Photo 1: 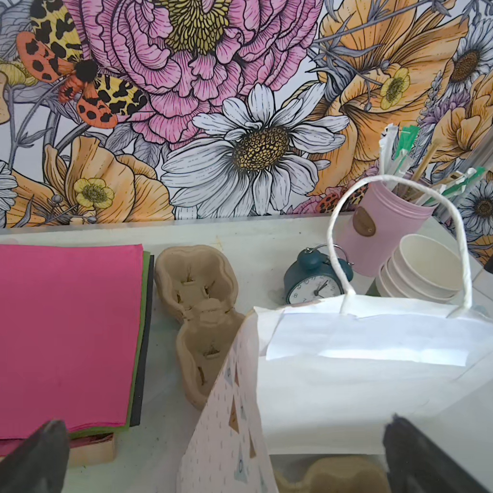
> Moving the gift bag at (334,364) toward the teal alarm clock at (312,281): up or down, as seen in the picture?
up
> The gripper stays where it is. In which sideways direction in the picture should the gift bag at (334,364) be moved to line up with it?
left
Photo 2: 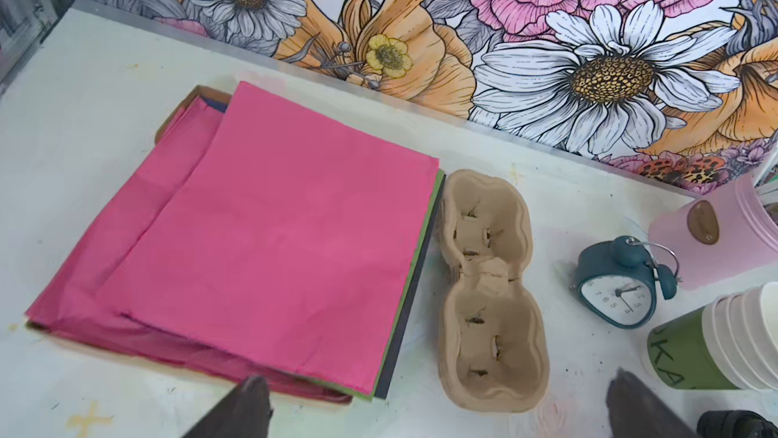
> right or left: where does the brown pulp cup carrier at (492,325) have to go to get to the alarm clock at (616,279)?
right
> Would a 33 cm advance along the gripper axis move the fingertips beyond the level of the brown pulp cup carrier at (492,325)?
yep
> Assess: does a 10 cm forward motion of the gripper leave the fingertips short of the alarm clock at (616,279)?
yep
